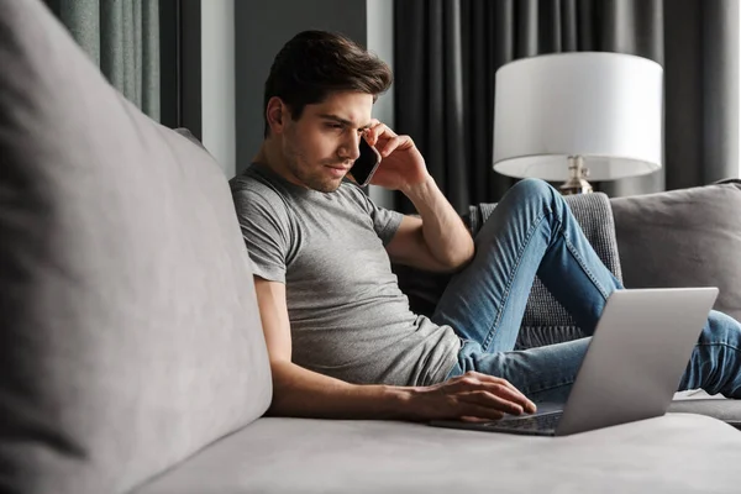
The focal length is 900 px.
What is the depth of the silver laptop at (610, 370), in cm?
103.5
